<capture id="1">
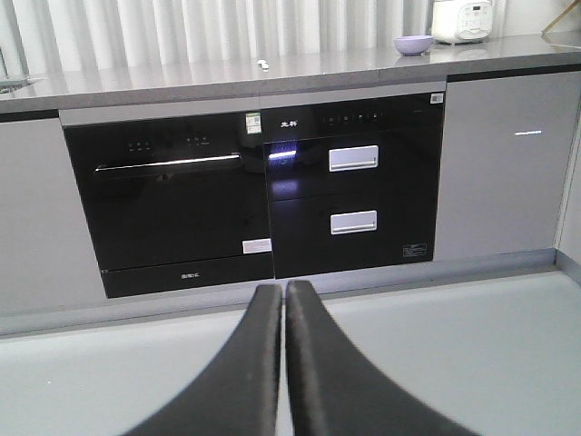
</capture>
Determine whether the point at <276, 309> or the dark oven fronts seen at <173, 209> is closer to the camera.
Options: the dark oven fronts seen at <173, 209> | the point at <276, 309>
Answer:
the point at <276, 309>
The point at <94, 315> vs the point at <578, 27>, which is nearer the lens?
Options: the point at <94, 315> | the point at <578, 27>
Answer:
the point at <94, 315>
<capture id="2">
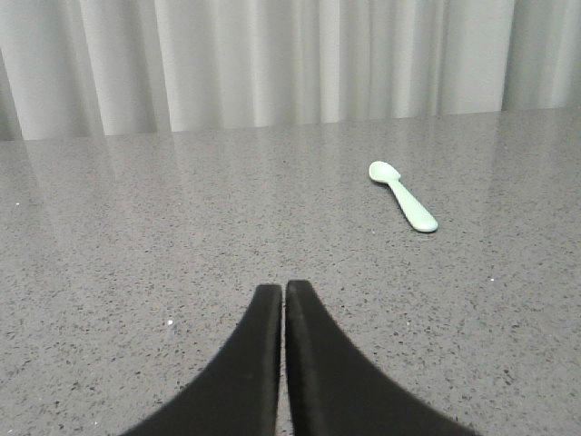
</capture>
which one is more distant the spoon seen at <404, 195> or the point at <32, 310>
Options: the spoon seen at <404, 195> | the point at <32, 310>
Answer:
the spoon seen at <404, 195>
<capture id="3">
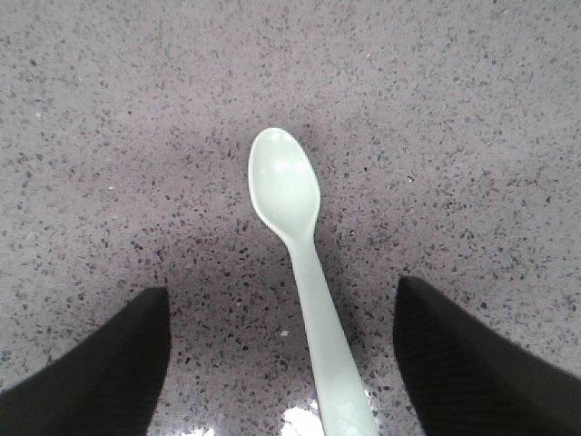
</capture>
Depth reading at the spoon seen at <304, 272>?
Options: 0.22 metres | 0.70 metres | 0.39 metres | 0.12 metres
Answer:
0.22 metres
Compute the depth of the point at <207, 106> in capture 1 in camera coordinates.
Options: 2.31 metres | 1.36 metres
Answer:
1.36 metres
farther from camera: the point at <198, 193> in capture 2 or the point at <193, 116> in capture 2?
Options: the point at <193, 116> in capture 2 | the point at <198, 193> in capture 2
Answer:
the point at <193, 116> in capture 2
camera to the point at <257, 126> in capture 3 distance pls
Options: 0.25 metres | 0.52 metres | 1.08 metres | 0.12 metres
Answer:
0.25 metres
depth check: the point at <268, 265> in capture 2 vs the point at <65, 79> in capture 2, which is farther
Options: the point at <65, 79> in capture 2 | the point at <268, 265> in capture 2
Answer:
the point at <65, 79> in capture 2
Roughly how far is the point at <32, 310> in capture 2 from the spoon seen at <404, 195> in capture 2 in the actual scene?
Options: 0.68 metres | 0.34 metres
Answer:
0.34 metres
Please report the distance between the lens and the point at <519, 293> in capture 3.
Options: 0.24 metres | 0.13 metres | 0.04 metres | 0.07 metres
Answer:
0.24 metres
